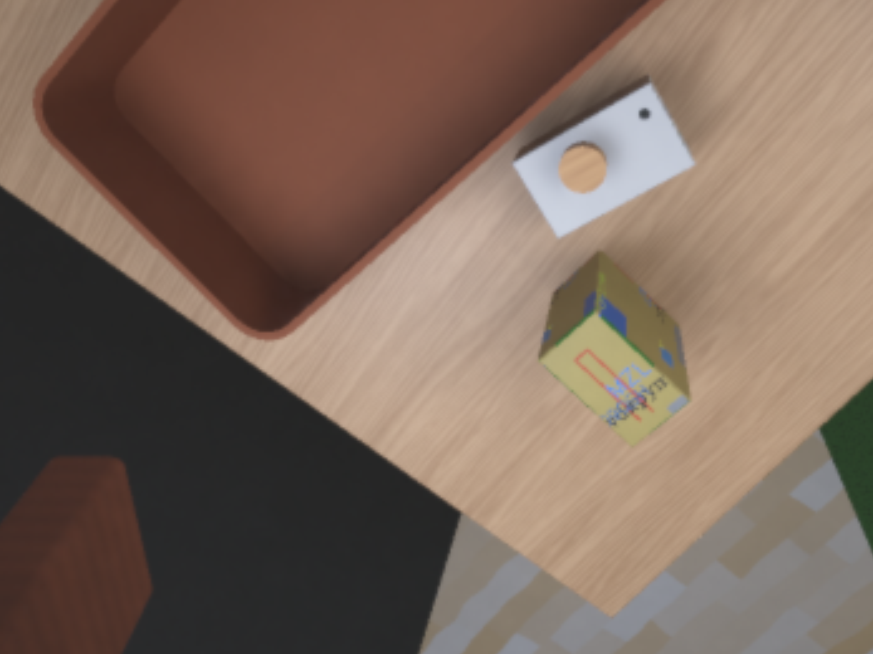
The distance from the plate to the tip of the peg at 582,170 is 0.4 inches.
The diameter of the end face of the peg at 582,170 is 0.8 inches.
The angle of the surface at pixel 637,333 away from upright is 1°.
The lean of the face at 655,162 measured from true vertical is 90°.
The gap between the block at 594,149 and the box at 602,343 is 0.8 inches.
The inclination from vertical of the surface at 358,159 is 90°.
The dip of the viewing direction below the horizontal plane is 63°.
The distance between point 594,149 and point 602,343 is 3.1 inches.
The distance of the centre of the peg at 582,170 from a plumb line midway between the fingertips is 0.3 inches.
